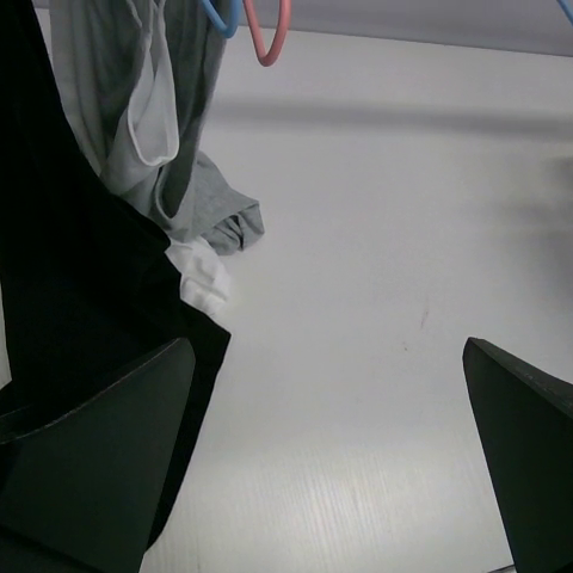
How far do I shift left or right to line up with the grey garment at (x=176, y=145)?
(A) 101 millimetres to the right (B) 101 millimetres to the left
(B)

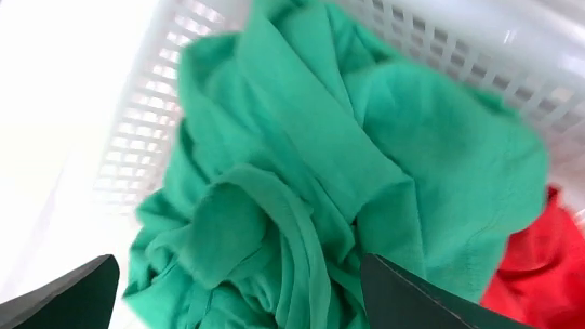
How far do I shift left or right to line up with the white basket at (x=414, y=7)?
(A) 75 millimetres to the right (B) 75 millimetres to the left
(A)

